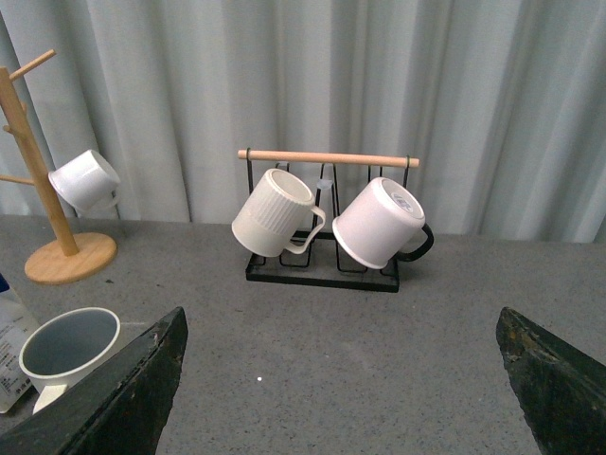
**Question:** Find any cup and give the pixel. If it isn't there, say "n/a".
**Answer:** column 69, row 349

